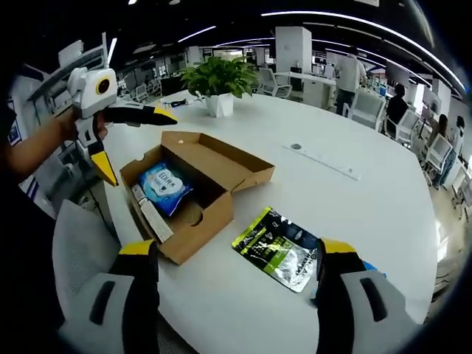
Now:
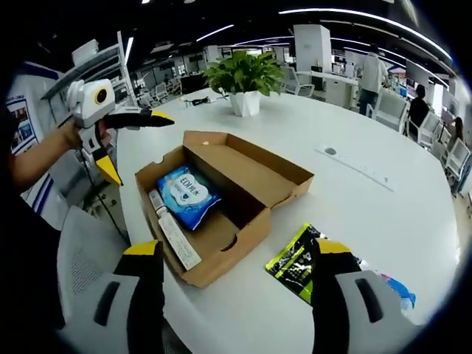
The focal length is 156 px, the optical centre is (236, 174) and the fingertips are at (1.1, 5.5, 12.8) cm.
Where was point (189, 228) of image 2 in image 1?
[166, 214]
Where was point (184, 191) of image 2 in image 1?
[162, 184]
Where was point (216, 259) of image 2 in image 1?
[186, 234]
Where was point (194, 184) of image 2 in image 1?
[170, 177]
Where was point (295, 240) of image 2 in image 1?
[257, 222]
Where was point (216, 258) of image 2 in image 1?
[186, 232]
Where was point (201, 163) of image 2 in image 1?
[177, 159]
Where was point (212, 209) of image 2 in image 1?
[186, 198]
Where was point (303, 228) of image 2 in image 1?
[265, 211]
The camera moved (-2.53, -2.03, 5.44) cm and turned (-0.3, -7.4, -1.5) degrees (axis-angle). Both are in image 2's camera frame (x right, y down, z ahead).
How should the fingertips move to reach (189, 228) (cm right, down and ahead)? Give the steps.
Match in image 1: (166, 214)
Lens distortion: small
Without the rotation = (166, 214) rotated by (0.3, 7.4, 1.5) degrees = (188, 210)
Parallax in y = 210 − 228 = -18 px
Pixels from centre = 210 − 174 = 36 px
Depth = (focal length × move down − pixels from centre × move ahead) / parallax = (156 × (-2.03) − 36 × 5.44) / (-18) = (-316.68 − 195.84) / (-18) = -512.52 / (-18) = 28.5 cm
Right of the camera ≈ -9.4 cm
Down from the camera ≈ 10.6 cm
From the fingertips = (right, down, depth) − fingertips = (-9.4, 10.6, 28.5) − (1.1, 5.5, 12.8) = (-10.5, 5.1, 15.7) cm
Between the fingers? no
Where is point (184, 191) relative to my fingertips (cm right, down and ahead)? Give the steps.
Match in image 1: (162, 184)
Lens distortion: too large to triangulate
Depth ≈ 34.7 cm
Right of the camera ≈ -12.1 cm
Down from the camera ≈ 3.9 cm
From the fingertips = (right, down, depth) − fingertips = (-12.1, 3.9, 34.7) − (1.1, 5.5, 12.8) = (-13.2, -1.6, 21.9) cm
Between the fingers? no
